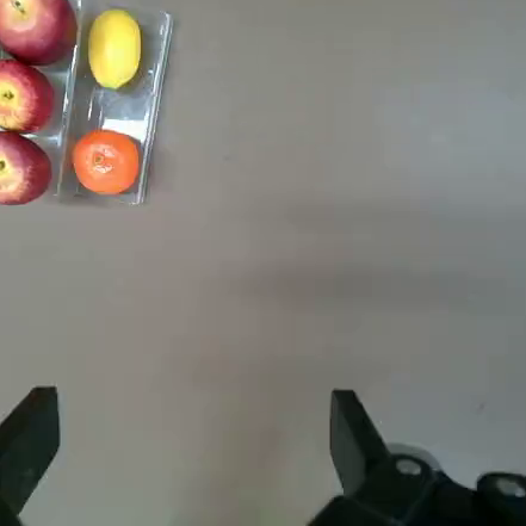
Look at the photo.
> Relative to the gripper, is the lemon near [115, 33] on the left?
yes
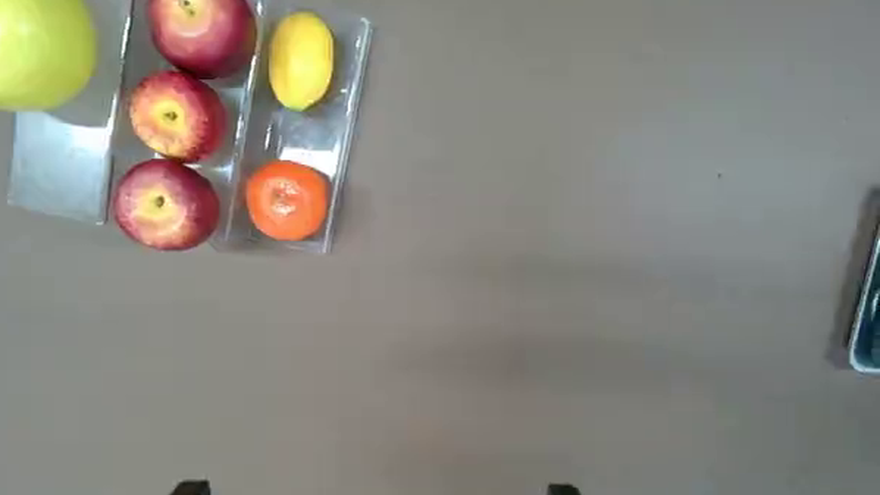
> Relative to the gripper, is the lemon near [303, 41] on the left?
yes
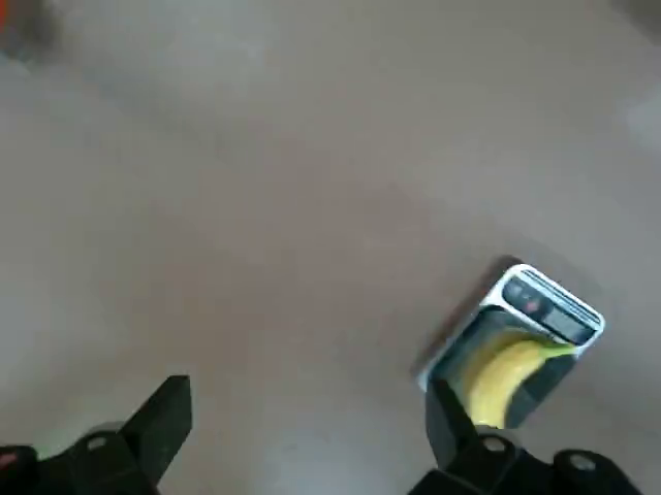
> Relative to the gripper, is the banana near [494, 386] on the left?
no
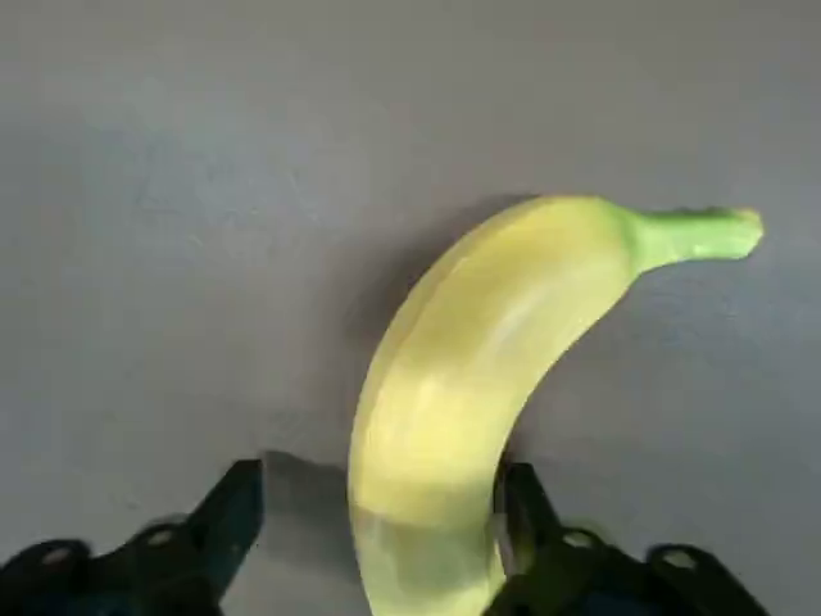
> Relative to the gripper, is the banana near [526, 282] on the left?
no
